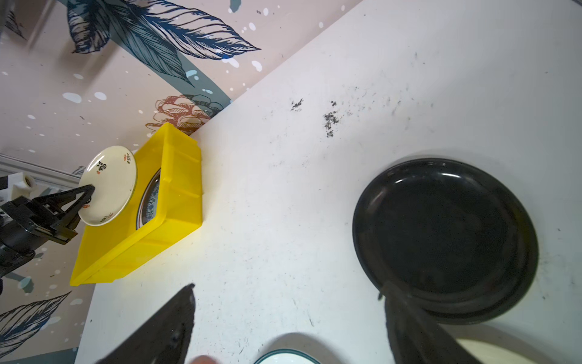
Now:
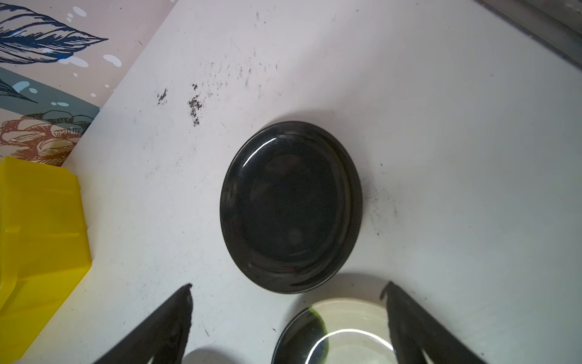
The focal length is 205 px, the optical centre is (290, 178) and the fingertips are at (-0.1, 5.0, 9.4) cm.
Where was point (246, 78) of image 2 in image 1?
[394, 108]
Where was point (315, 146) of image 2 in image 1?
[482, 192]
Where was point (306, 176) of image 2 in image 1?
[460, 216]
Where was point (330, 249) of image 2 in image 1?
[480, 295]
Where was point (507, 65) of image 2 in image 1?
out of view
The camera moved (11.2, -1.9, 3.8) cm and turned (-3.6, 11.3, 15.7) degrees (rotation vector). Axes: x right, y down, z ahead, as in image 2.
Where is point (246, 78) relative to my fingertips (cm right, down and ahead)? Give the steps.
Same point in image 1: (394, 108)
Lens distortion: small
Without the rotation = (394, 108) rotated by (3.6, -11.3, -15.7) degrees = (327, 79)
Parallax in x = 327 - 246 = 81 px
Pixels from centre = 327 - 290 = 37 px
Depth = (focal length · move right - pixels from centre · move ahead) / parallax = (205 · 11.2 - 37 · 3.8) / 81 = (2296 - 140.6) / 81 = 2155.4 / 81 = 26.6 cm
Right of the camera ≈ -5.7 cm
Down from the camera ≈ -12.3 cm
From the fingertips = (right, down, depth) - fingertips = (-5.7, -12.3, 26.6) - (-0.1, 5.0, 9.4) = (-5.6, -17.3, 17.2) cm
Between the fingers? no
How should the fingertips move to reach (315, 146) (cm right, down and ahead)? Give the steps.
Same point in image 1: (482, 192)
Lens distortion: small
Without the rotation = (482, 192) rotated by (3.6, -11.3, -15.7) degrees = (414, 138)
Parallax in x = 414 - 315 = 99 px
Pixels from centre = 414 - 290 = 124 px
Depth = (focal length · move right - pixels from centre · move ahead) / parallax = (205 · 11.2 - 124 · 3.8) / 99 = (2296 - 471.2) / 99 = 1824.8 / 99 = 18.4 cm
Right of the camera ≈ 2.3 cm
Down from the camera ≈ -2.7 cm
From the fingertips = (right, down, depth) - fingertips = (2.3, -2.7, 18.4) - (-0.1, 5.0, 9.4) = (2.4, -7.7, 9.0) cm
Between the fingers? no
